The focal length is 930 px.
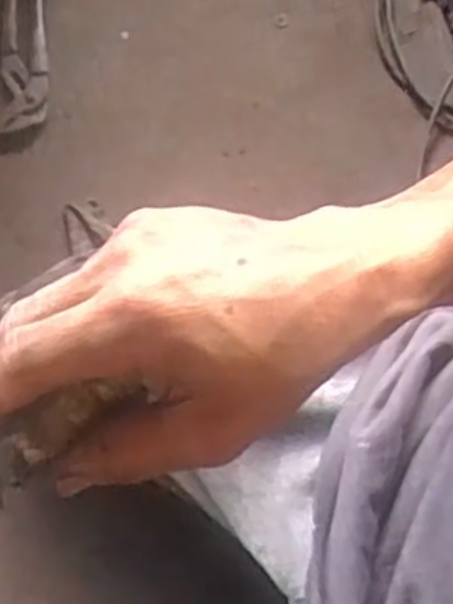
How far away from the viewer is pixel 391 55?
0.888 m

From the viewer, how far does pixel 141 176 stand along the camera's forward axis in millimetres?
846

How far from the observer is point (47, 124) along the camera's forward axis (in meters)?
0.858

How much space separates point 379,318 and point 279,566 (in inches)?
9.85

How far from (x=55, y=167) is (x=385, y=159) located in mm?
309

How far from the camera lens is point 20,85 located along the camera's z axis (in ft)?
2.849

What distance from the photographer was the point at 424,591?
44.3cm

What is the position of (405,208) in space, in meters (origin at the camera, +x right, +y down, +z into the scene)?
(0.067, -0.035, 0.348)

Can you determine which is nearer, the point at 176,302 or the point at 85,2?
the point at 176,302

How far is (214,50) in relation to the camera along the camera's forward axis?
89.7 cm

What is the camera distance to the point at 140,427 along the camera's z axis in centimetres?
30.5

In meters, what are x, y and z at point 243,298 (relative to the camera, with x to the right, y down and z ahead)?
(0.005, -0.001, 0.289)

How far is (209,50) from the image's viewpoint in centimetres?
89.7

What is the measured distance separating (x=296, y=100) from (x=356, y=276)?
23.49 inches

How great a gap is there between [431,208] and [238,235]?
8.3 cm

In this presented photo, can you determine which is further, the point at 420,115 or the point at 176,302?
the point at 420,115

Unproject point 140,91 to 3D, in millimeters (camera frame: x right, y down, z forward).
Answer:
(-83, -201, 873)

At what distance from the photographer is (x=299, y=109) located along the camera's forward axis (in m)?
0.877

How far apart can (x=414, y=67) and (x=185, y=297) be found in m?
0.666

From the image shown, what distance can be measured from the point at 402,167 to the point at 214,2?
25.5 centimetres
